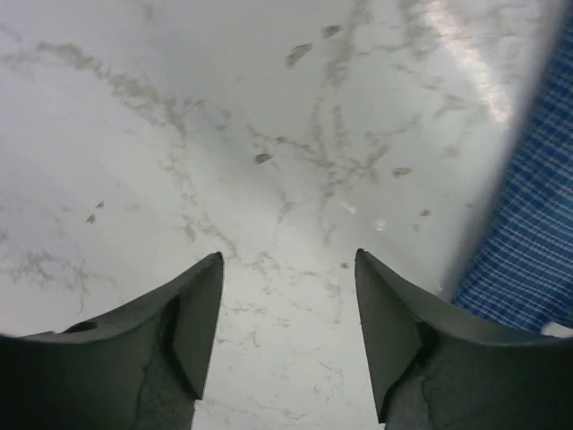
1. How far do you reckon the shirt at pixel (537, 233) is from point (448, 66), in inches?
4.5 inches
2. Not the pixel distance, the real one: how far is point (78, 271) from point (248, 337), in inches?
5.4 inches
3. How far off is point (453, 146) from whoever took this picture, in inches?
8.2 inches
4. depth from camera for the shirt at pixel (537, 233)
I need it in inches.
8.3 inches
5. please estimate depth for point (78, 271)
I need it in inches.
10.0 inches
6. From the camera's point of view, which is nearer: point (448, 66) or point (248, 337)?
point (448, 66)
